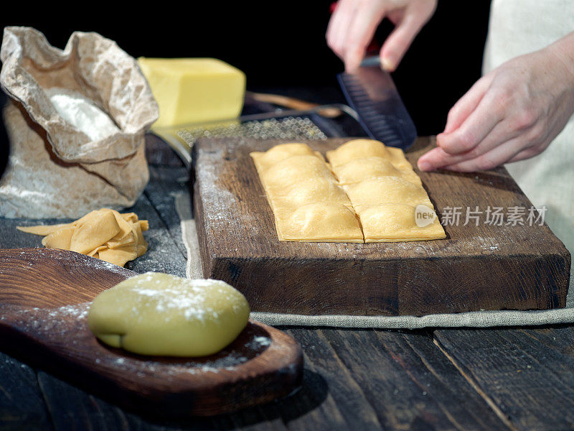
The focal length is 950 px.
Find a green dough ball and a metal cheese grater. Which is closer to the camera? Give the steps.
Green dough ball: at (169, 315), depth ~ 57.5 cm
Metal cheese grater: at (255, 128), depth ~ 100.2 cm
Compare the depths: 57.5 < 100.2
Answer: green dough ball
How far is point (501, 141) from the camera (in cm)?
77.9
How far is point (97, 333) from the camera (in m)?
0.58
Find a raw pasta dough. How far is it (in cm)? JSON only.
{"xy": [345, 194], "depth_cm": 73.9}
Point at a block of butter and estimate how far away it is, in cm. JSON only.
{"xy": [194, 90], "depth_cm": 105.0}
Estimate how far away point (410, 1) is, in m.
0.92
